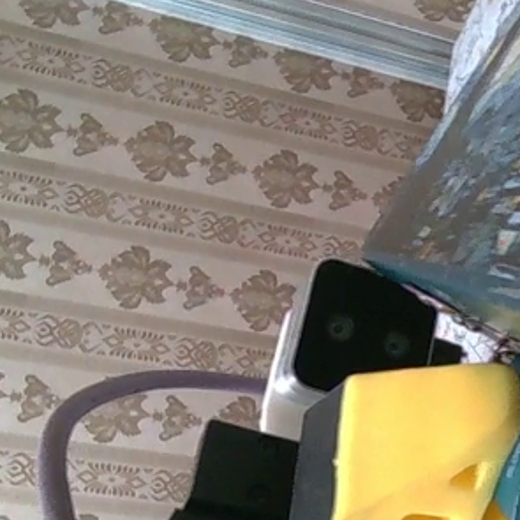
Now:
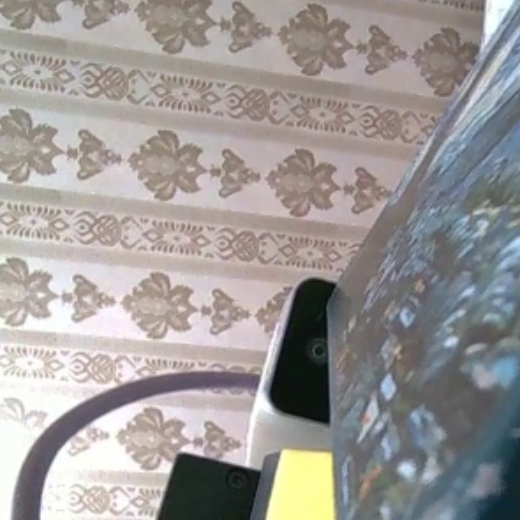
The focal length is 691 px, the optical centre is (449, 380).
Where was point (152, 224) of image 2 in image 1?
[114, 330]
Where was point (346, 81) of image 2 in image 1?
[311, 215]
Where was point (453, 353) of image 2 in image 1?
moved
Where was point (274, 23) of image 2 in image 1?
[249, 163]
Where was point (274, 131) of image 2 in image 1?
[241, 253]
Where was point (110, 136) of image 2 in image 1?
[84, 248]
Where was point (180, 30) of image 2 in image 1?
[163, 163]
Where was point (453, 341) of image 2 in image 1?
moved
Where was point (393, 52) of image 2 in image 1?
[355, 193]
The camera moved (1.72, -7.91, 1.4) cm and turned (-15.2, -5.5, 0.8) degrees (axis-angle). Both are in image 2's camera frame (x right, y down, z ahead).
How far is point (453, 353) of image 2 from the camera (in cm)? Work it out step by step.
In image 1: it moved, so can't triangulate
Depth by eye ≈ 6.0 cm
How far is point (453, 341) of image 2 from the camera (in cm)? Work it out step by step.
In image 1: it moved, so can't triangulate
Depth by eye ≈ 6.1 cm
